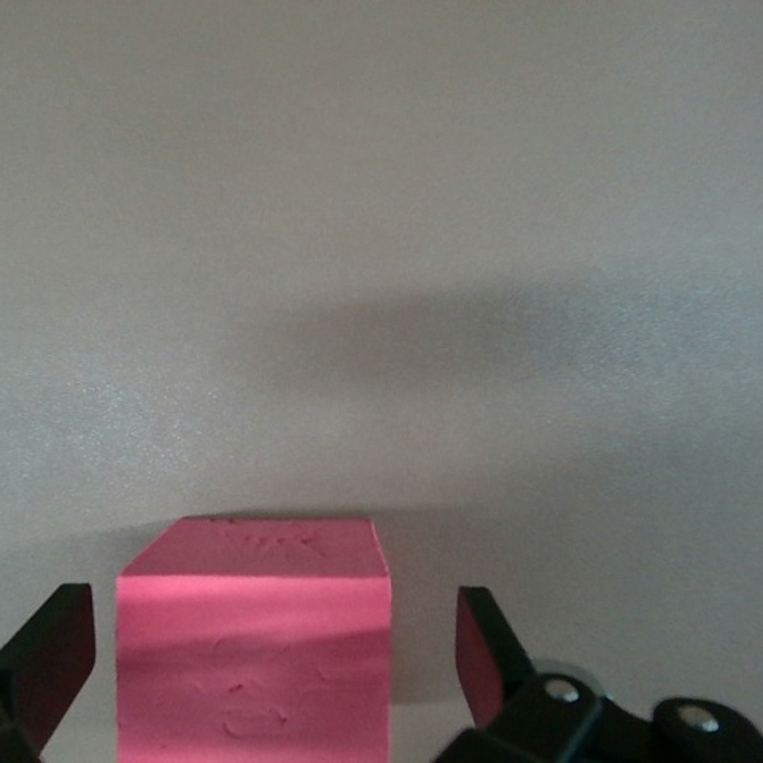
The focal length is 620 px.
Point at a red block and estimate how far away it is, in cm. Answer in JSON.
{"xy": [253, 652], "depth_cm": 13.5}
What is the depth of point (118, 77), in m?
0.20
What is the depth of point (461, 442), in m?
0.19
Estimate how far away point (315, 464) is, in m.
0.19
